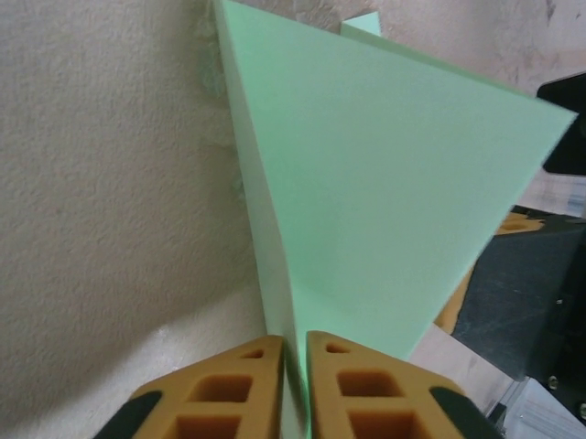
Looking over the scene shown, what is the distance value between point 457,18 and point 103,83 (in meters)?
0.173

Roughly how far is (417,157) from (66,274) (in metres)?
0.086

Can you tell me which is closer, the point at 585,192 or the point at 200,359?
the point at 200,359

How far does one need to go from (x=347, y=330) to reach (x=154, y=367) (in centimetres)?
5.6

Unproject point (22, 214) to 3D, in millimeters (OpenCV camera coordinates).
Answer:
(-52, -1, 69)

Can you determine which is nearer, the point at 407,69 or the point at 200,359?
the point at 407,69

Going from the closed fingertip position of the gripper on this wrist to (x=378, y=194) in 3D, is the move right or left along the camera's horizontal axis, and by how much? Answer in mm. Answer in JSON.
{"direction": "right", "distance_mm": 22}

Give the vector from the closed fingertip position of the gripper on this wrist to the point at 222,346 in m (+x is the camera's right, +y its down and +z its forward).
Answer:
(-0.022, 0.007, 0.020)

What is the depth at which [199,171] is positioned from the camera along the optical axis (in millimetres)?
94

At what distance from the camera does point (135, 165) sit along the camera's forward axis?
83 millimetres

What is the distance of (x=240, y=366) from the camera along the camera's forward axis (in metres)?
0.073

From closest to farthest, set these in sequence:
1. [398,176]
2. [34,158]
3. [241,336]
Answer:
[34,158] → [398,176] → [241,336]

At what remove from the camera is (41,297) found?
0.075m

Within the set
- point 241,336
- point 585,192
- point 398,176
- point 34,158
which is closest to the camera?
point 34,158

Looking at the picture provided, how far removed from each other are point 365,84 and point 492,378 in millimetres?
465

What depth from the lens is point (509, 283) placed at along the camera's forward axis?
0.125 metres

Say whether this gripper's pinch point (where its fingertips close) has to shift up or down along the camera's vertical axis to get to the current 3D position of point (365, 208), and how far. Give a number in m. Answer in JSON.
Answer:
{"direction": "up", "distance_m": 0.037}

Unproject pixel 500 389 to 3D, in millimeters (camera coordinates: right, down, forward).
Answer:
(290, 236, 484)

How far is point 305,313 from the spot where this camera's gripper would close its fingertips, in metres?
0.012

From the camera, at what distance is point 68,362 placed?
0.081 meters

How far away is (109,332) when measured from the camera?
87 mm

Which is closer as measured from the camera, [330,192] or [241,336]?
[330,192]

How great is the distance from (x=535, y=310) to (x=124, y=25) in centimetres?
15.3

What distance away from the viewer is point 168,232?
0.092 m

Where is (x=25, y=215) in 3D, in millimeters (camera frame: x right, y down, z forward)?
(-52, 0, 70)

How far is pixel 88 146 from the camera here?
0.075m

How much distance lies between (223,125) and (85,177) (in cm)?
3.7
